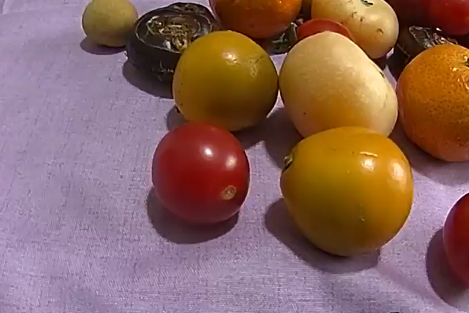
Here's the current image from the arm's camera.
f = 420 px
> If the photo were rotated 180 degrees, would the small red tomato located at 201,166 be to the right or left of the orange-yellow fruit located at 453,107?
right
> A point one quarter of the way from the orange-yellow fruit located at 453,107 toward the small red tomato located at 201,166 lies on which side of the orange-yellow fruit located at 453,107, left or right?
left
